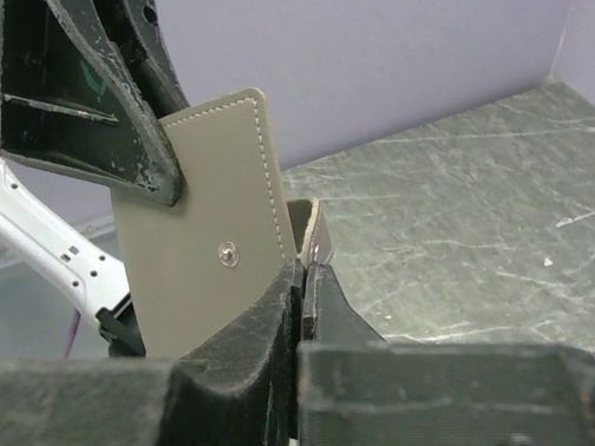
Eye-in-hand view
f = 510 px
Q: Depth to the spot at [429, 404], please. [inches]
A: 1.2
Q: Depth to the spot at [239, 277], please. [inches]
A: 6.8
Q: Depth to the spot at [82, 79], please. [inches]
A: 7.6
Q: Depth to the spot at [316, 292], please. [inches]
A: 4.6
Q: Depth to the spot at [475, 69], please. [inches]
A: 33.1
